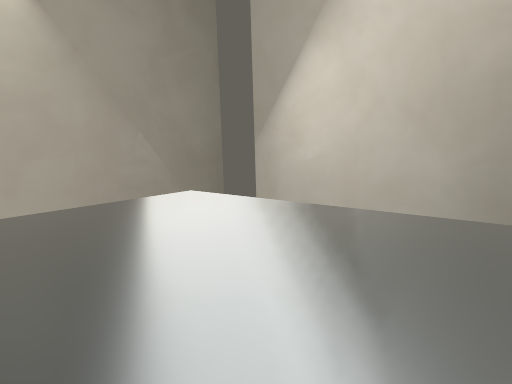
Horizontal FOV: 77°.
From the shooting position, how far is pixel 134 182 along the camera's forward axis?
5.083 ft

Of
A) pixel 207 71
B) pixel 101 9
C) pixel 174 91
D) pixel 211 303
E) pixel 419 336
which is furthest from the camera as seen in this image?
pixel 207 71

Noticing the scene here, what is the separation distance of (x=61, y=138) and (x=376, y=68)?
125.8 cm

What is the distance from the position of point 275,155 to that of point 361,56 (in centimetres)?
56.7

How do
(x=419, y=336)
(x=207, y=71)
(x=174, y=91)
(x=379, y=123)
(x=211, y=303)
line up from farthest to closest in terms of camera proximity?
(x=207, y=71) → (x=174, y=91) → (x=379, y=123) → (x=211, y=303) → (x=419, y=336)

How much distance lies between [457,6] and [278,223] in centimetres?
112.1

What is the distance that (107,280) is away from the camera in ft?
0.604

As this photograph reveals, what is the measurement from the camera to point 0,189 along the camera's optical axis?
1.167 metres

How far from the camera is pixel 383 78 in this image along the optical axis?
3.912ft

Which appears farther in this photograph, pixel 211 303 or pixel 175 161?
pixel 175 161

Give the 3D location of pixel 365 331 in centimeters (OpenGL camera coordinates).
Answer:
(4.3, -5.5, -12.7)

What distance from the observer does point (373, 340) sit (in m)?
0.121

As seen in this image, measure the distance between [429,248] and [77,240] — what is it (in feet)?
0.890

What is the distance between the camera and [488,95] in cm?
99.4

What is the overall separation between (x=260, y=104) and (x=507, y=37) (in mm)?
961

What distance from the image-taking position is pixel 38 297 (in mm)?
165

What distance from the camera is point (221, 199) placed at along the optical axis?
456mm

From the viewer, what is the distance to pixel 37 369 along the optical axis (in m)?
0.110

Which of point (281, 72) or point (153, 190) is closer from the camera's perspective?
point (281, 72)

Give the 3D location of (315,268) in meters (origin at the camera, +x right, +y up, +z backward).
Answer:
(0.035, -0.045, -0.193)

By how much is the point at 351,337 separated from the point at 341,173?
4.187 ft

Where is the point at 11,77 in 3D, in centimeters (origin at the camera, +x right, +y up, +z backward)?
(-88.2, 41.3, -116.8)

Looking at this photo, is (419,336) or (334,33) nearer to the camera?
(419,336)
